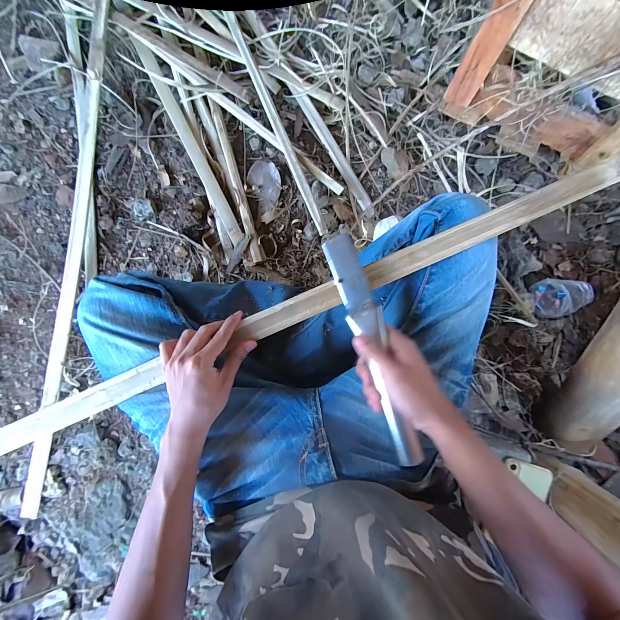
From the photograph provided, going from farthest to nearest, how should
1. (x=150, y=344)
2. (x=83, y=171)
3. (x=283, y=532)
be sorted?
(x=83, y=171) > (x=150, y=344) > (x=283, y=532)

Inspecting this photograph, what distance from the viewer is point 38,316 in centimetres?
56.3

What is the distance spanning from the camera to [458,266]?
352 mm

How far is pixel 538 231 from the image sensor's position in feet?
1.902

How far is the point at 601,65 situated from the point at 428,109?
9.65 inches

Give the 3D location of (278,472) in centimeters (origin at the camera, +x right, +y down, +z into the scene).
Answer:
(-3.6, 18.5, 32.5)

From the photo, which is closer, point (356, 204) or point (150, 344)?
point (150, 344)

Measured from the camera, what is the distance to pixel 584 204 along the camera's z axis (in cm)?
57.1

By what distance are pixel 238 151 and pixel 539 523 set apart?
70.9 centimetres

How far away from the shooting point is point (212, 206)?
1.864 feet

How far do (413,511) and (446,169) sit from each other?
1.953 feet

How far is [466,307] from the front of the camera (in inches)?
13.91

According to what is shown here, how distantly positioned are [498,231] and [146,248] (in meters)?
0.608

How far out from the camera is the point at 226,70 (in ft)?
1.917

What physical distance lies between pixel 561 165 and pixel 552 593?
643 mm

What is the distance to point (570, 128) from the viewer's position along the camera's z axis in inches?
19.10

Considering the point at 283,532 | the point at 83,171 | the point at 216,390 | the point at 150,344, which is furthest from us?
the point at 83,171

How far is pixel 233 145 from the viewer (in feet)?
1.909

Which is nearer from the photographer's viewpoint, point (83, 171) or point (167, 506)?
point (167, 506)

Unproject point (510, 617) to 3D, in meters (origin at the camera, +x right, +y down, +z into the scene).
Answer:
(0.139, 0.213, 0.198)

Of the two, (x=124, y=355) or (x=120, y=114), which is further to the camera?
(x=120, y=114)

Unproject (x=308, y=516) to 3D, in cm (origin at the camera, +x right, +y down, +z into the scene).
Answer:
(-0.2, 20.6, 28.5)

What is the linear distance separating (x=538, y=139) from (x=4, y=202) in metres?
1.020
